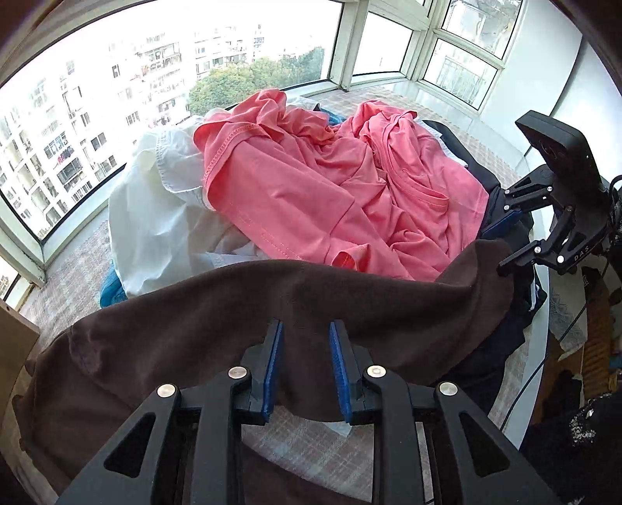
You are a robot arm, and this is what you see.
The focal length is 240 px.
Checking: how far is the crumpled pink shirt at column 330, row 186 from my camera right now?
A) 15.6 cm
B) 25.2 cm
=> A) 15.6 cm
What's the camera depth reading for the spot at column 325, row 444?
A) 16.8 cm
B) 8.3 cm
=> A) 16.8 cm
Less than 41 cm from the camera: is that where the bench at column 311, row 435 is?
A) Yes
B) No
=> A) Yes
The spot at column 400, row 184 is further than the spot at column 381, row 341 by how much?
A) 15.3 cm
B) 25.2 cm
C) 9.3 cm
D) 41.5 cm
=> C) 9.3 cm
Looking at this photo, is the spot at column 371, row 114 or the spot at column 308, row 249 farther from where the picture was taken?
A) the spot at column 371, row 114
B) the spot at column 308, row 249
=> A) the spot at column 371, row 114
